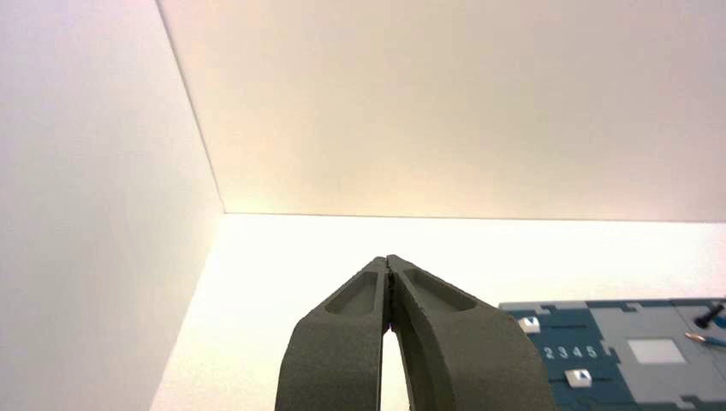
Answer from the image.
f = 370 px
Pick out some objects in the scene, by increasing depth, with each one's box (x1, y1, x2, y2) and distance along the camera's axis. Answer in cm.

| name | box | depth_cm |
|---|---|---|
| white block | [565, 369, 592, 388] | 35.1 |
| blue gray puzzle board | [499, 299, 726, 411] | 37.9 |

